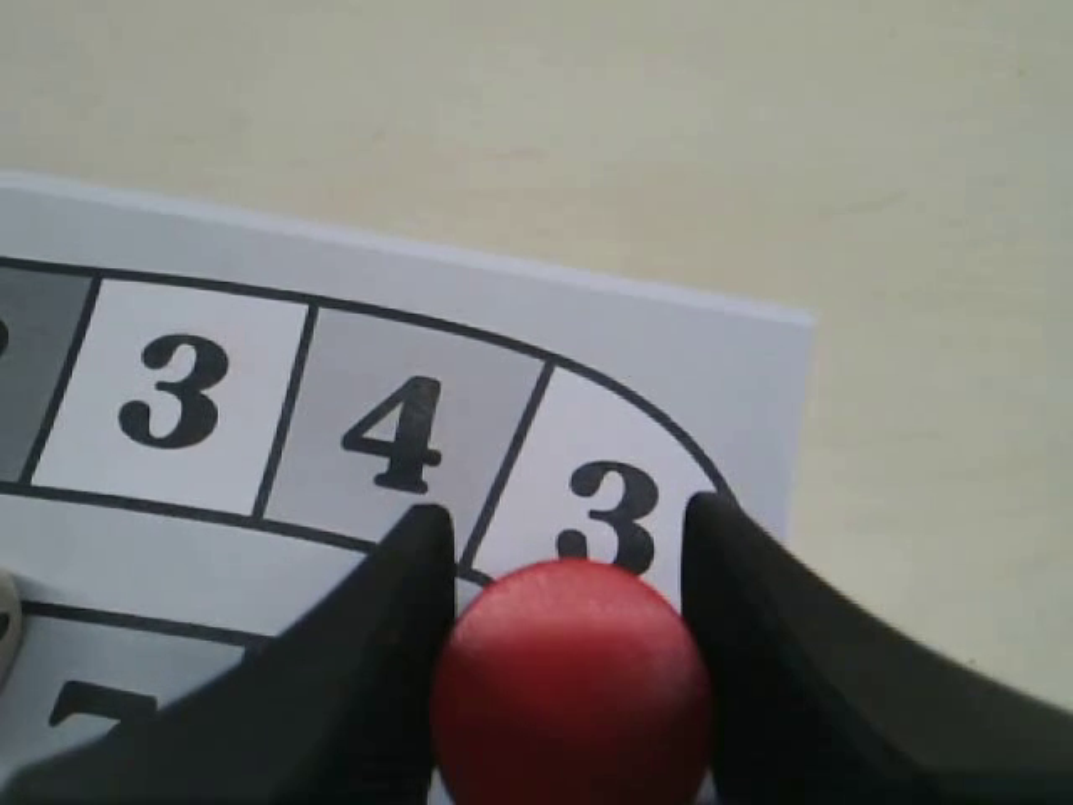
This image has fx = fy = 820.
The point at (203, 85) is 0.0 cm above the table.
